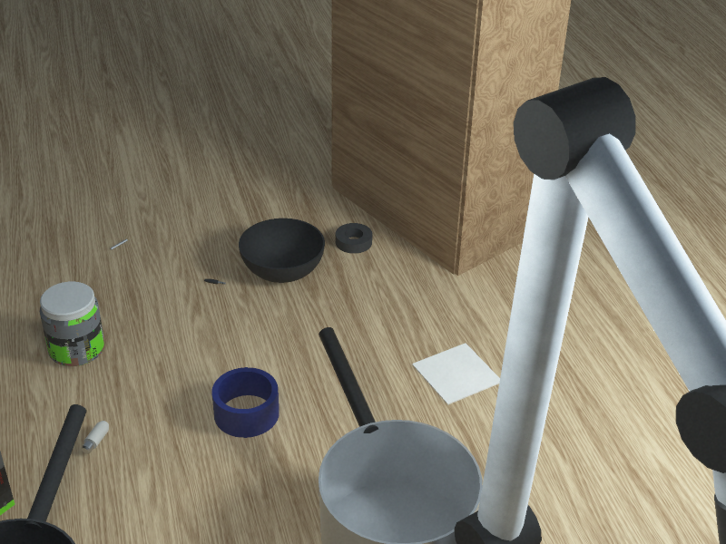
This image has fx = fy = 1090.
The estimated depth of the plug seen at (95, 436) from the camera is 1.51 meters.
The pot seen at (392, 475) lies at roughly 1.46 meters from the camera.
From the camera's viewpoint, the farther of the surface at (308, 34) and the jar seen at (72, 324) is the surface at (308, 34).
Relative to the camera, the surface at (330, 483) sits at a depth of 1.39 meters.
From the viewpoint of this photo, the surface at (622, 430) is 1.56 meters away.
